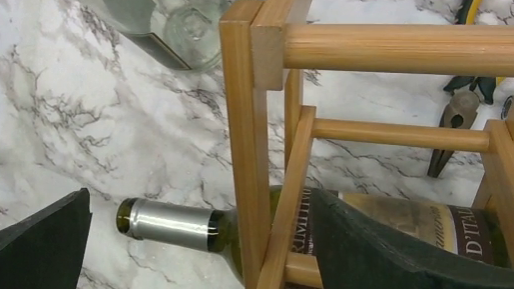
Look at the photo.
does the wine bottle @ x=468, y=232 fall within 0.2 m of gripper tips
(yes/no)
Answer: yes
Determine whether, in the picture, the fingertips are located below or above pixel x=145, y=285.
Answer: above
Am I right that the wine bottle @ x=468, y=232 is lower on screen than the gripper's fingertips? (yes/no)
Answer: yes
